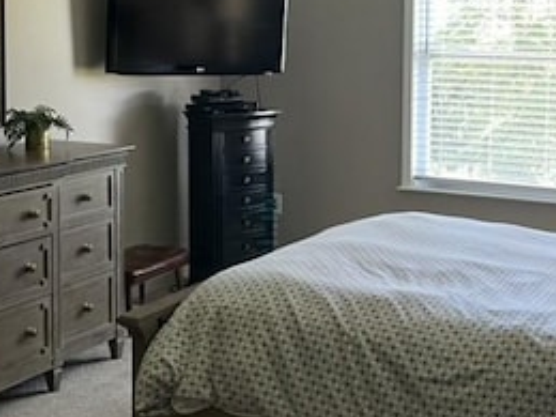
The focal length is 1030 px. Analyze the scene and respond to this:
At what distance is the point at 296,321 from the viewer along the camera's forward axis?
120 inches

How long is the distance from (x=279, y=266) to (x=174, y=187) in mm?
2392

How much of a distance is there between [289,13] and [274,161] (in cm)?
83

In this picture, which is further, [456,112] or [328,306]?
[456,112]

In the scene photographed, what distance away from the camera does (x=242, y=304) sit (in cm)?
317

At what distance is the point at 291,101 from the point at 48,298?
2.10m

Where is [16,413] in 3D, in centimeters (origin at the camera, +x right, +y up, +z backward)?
(-98, -76, -405)

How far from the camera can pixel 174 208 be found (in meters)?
5.66

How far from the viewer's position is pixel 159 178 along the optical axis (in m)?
5.55

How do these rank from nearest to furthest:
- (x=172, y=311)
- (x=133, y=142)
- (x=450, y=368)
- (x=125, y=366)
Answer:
(x=450, y=368) → (x=172, y=311) → (x=125, y=366) → (x=133, y=142)

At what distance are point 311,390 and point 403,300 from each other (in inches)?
14.4

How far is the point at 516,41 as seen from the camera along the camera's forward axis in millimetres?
5146

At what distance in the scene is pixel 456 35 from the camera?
530 centimetres

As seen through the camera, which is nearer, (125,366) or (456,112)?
(125,366)

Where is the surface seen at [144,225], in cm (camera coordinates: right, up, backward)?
(-69, -8, -546)

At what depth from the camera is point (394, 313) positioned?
9.76ft

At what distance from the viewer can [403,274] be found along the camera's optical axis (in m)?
3.33

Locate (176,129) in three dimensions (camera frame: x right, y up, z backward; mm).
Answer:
(-551, 434, -5640)

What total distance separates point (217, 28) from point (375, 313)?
2614 mm

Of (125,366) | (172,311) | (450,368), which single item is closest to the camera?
(450,368)

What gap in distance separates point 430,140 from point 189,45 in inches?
54.4

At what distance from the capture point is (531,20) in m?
5.07

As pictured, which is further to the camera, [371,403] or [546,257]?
[546,257]
